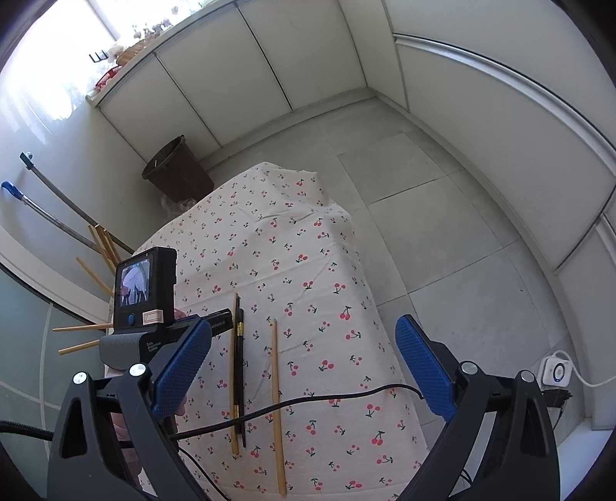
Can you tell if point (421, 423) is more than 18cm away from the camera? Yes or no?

Yes

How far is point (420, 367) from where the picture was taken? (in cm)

8.2

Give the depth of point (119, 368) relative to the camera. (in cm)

14.0

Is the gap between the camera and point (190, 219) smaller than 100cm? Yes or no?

Yes

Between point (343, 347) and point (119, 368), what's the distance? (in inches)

9.3

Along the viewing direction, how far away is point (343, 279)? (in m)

0.303

